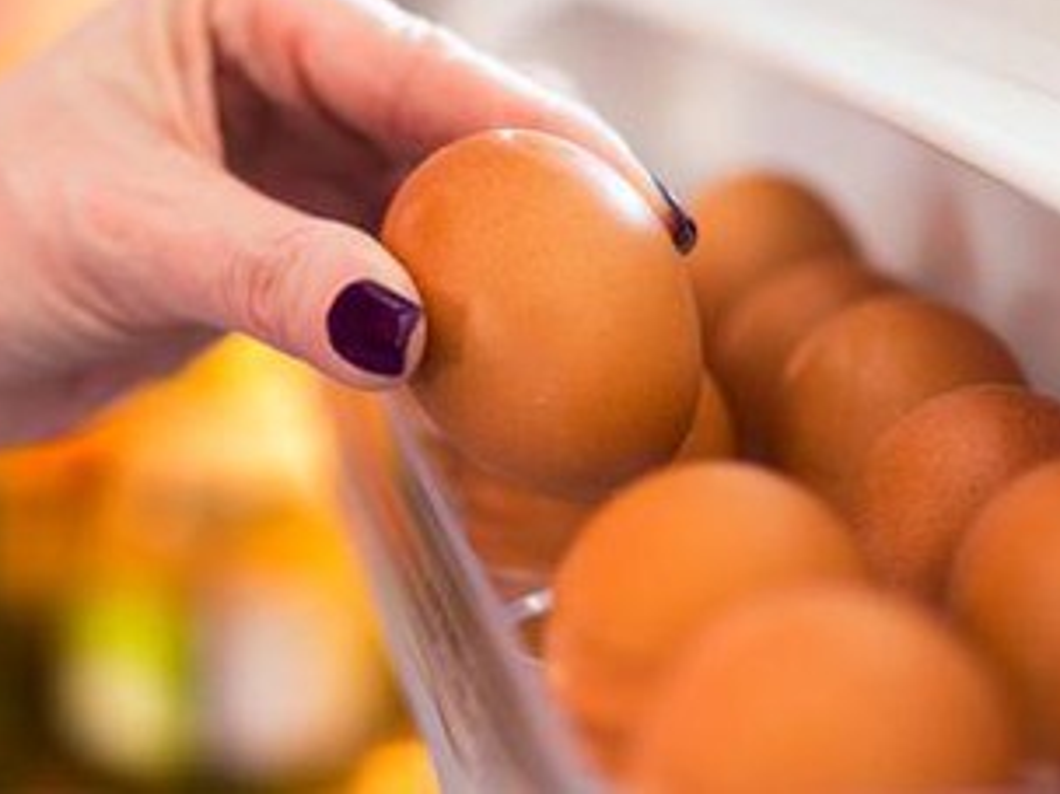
How wide should I open the fingers to get around the brown egg at (x=547, y=313)?
=> 1.6 inches
i need the depth for the brown egg at (x=547, y=313)
=> 23.8 inches
